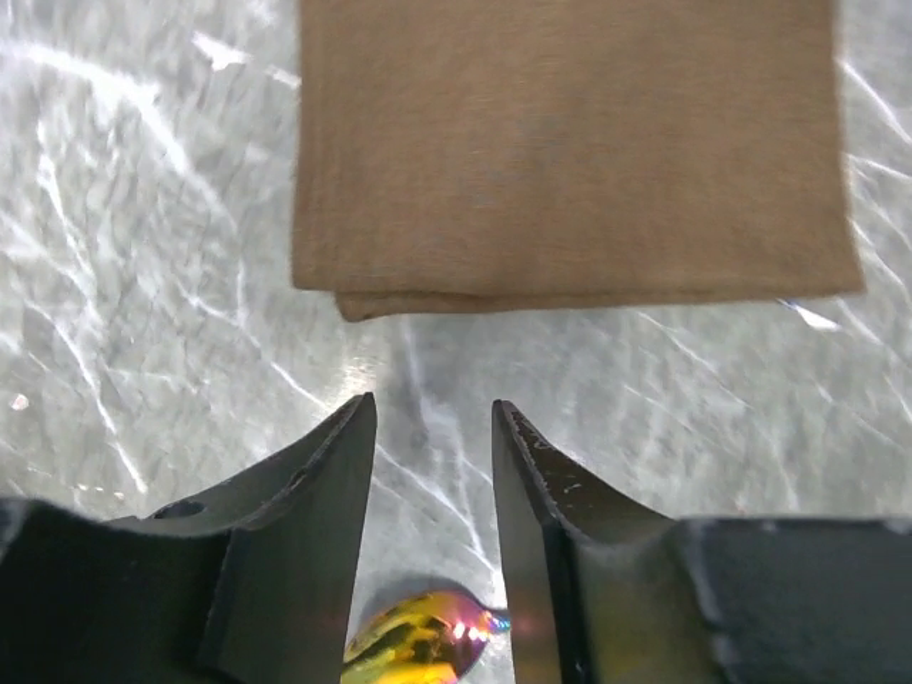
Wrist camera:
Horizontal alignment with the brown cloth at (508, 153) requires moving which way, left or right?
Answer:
Right
